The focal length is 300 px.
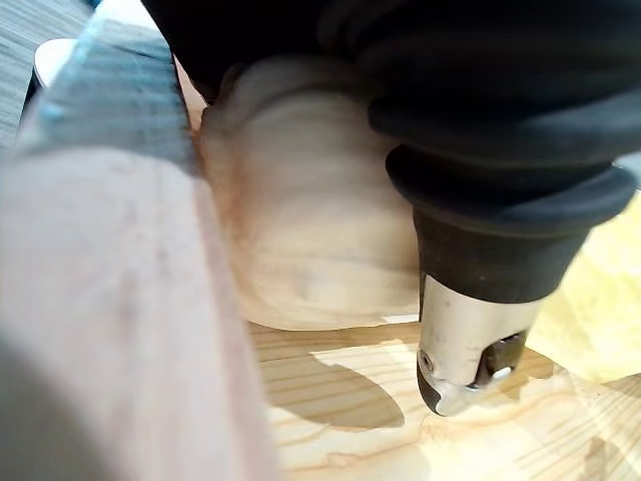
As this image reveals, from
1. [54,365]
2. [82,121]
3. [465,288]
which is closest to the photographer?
[54,365]

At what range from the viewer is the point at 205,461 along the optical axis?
0.152ft

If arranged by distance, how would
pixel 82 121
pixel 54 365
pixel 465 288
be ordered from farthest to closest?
pixel 82 121
pixel 465 288
pixel 54 365

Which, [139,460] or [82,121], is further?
[82,121]

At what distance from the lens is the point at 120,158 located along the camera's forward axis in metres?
0.084

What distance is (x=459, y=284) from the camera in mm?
63

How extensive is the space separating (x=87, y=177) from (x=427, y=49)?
0.082 m

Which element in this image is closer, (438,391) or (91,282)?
(91,282)

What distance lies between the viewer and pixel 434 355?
7.5 cm

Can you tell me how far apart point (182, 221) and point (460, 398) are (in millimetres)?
85

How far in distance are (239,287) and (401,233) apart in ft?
0.162

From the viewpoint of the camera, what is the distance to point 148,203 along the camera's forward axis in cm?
7.7

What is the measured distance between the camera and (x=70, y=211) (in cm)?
6.7

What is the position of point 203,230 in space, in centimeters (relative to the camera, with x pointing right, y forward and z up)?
(-3.3, 7.8, 0.5)

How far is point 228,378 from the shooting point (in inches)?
2.09

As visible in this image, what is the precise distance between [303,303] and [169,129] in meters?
0.073

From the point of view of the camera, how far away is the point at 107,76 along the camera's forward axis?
112 mm

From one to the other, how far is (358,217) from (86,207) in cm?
6.4

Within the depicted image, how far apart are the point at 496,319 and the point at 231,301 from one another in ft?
0.192

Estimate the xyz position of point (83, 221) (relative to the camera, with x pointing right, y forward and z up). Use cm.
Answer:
(-5.4, 6.6, 0.6)

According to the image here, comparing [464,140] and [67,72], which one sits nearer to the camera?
[464,140]

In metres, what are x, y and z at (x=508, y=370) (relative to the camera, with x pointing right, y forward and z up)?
(0.042, 0.071, -0.028)

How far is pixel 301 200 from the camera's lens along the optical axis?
0.262ft
